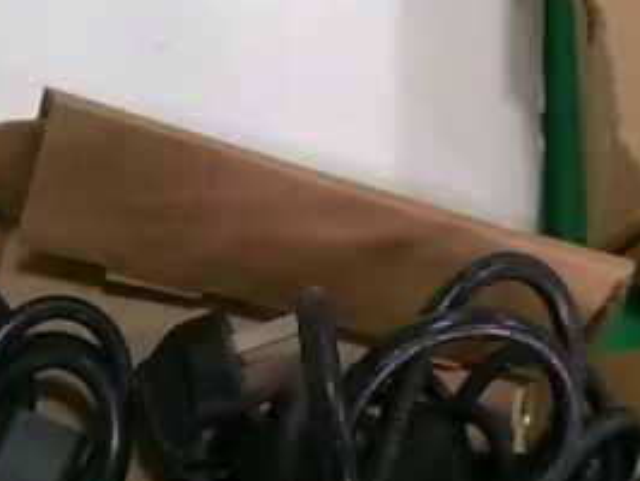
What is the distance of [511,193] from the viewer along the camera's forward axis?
346 mm

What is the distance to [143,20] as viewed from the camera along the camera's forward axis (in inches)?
12.81

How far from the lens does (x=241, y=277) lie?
0.275 m

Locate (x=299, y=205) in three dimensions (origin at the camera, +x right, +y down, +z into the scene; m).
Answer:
(-0.006, -0.009, 0.258)

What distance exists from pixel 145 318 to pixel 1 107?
0.274ft

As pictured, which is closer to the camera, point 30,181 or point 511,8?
point 30,181

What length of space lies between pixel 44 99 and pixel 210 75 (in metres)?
0.097

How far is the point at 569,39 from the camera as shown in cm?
34.7

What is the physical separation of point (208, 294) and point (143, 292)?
0.019 m

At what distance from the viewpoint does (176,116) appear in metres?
0.315

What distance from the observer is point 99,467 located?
0.238m

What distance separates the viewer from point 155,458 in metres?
0.259

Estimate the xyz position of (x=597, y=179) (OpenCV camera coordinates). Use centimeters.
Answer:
(9.0, -2.0, 31.1)

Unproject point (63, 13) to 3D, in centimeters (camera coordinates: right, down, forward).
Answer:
(-8.6, -7.6, 31.7)

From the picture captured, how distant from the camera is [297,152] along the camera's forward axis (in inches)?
12.75

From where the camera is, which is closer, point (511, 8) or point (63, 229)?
point (63, 229)

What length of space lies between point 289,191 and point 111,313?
67mm

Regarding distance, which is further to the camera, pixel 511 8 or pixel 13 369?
pixel 511 8

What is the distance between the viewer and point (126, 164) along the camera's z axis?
245 mm

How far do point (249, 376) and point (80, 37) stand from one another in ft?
0.454

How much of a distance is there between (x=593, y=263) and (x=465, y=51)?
121 millimetres
